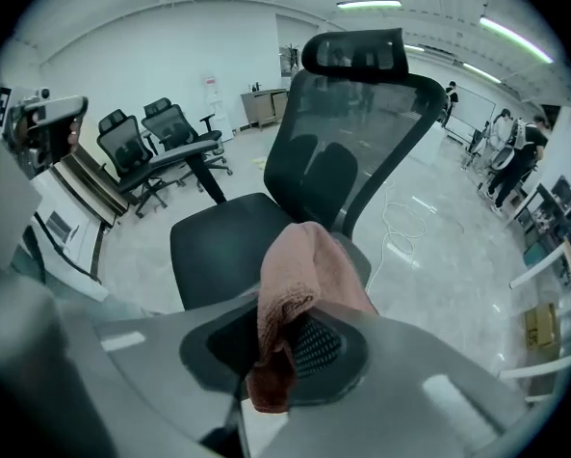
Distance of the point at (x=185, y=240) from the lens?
Approximately 45 cm.
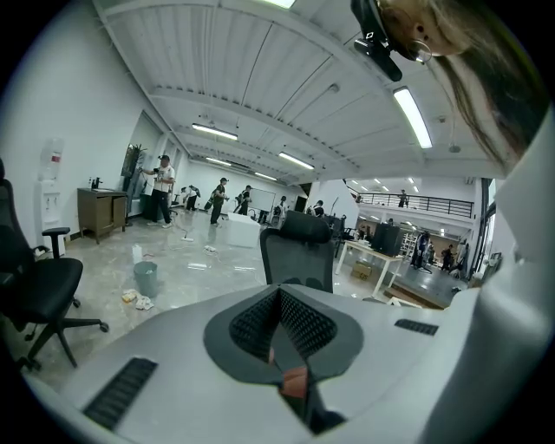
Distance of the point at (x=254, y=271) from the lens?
Approximately 204 cm.
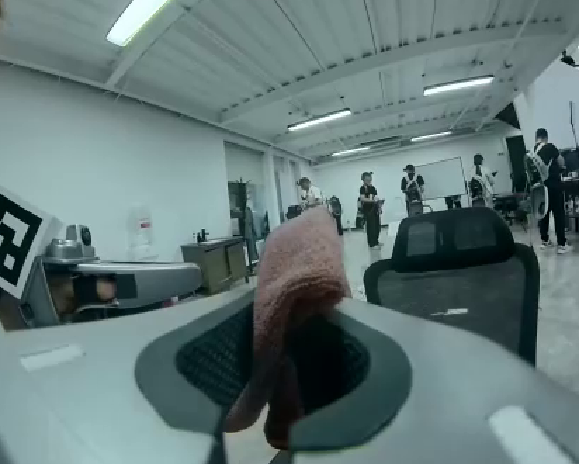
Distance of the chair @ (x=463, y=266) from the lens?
Approximately 54 cm.
